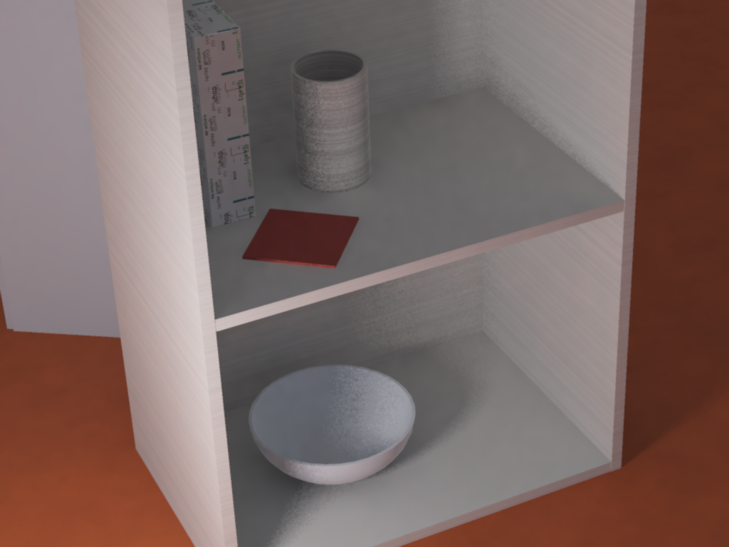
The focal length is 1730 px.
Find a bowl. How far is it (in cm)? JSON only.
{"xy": [332, 423], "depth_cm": 172.5}
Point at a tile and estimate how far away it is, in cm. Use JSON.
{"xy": [301, 238], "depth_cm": 147.2}
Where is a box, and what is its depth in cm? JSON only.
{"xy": [219, 112], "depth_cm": 144.4}
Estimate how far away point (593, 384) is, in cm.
165.9
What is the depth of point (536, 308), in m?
1.728
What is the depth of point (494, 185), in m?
1.541
